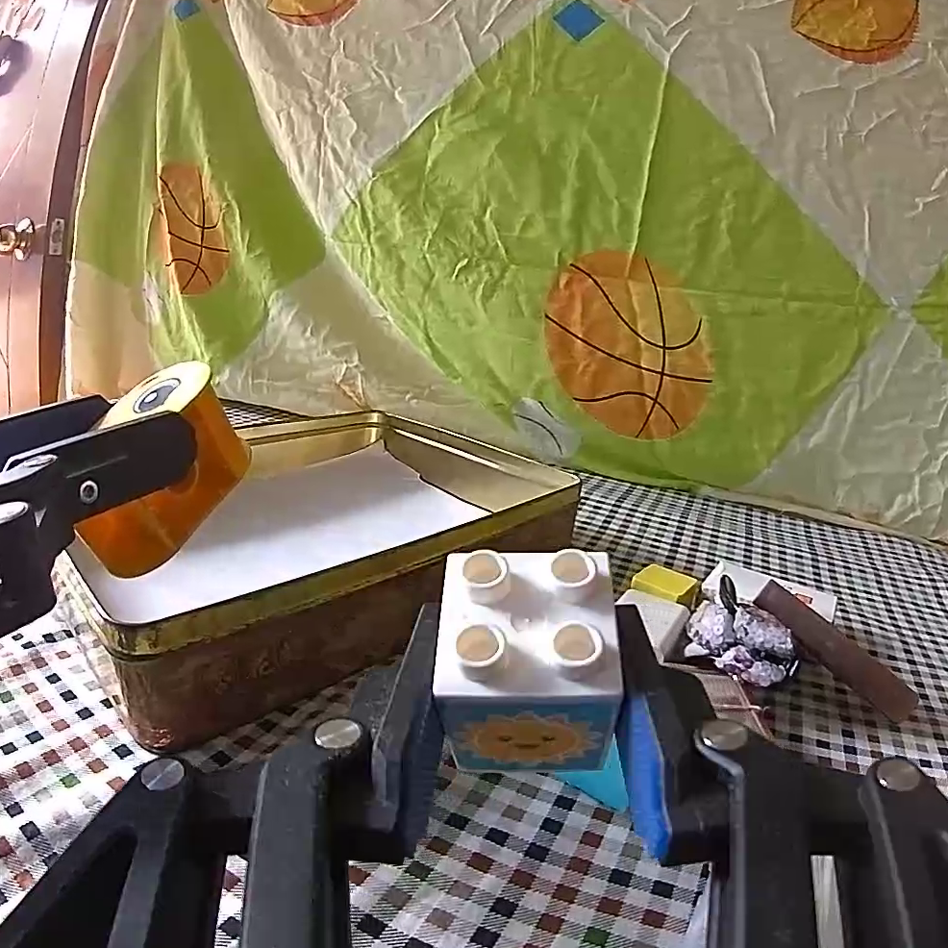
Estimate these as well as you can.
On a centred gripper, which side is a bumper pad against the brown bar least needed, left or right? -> left
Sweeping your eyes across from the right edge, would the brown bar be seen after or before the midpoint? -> before
